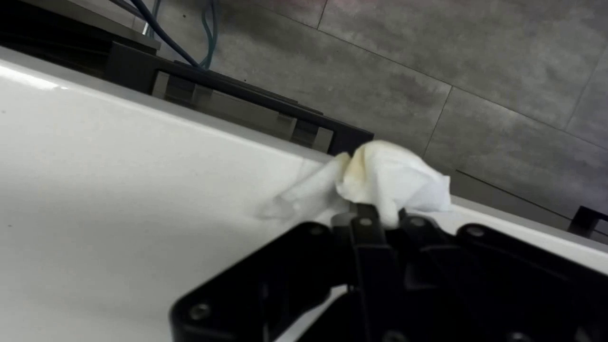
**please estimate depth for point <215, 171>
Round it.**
roughly 18 centimetres

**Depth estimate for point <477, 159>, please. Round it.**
roughly 118 centimetres

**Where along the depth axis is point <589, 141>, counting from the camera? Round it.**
roughly 121 centimetres

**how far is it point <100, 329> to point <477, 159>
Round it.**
roughly 121 centimetres

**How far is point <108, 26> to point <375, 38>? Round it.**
roughly 73 centimetres

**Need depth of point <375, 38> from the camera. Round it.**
roughly 103 centimetres

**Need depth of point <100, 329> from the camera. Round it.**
roughly 19 centimetres

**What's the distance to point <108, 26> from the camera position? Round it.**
roughly 54 centimetres

